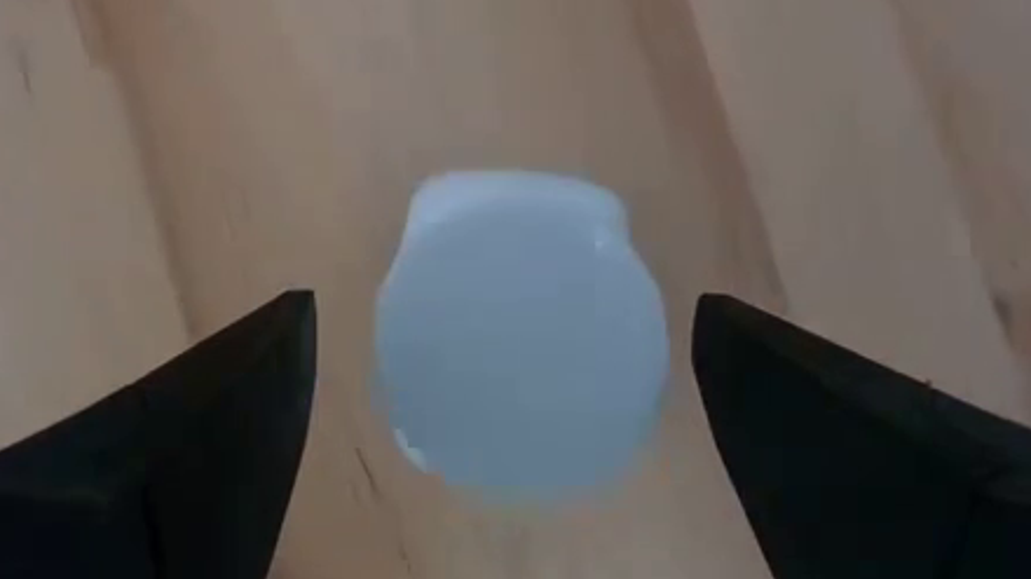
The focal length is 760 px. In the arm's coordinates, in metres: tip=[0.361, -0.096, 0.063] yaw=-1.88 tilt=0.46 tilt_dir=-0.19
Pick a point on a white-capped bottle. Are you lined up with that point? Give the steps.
White-capped bottle: pixel (521, 336)
Going straight down, the gripper lands at: (520, 334)
Offset right in the picture: about 0.000 m
Offset up in the picture: about 0.000 m
Picture right, in the arm's axes = (cos(yaw), sin(yaw)) = (cos(-1.88), sin(-1.88)) = (-0.304, -0.953)
Picture up, in the arm's axes = (-sin(yaw), cos(yaw)) = (0.953, -0.304)
Move = offset right * picture right + offset up * picture up = 0.000 * (-0.304, -0.953) + 0.000 * (0.953, -0.304) = (0.000, 0.000) m
Target = tip + move = (0.361, -0.096) + (0.000, 0.000) = (0.361, -0.096) m
Distance to move = sqrt(0.000^2 + 0.000^2) = 0.000 m
Lined up (within 0.02 m)? 0.000 < 0.02, so yes
